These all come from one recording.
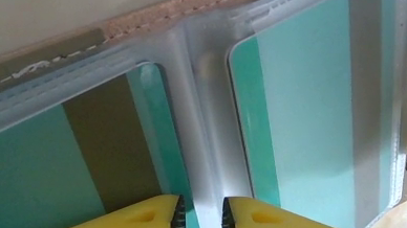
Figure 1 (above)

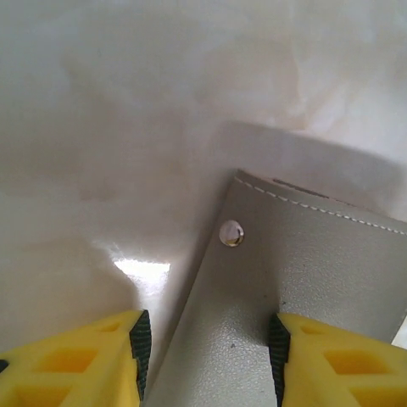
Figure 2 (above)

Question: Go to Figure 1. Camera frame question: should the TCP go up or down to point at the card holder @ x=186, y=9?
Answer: I'd say up.

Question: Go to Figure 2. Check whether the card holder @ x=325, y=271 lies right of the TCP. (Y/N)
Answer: Y

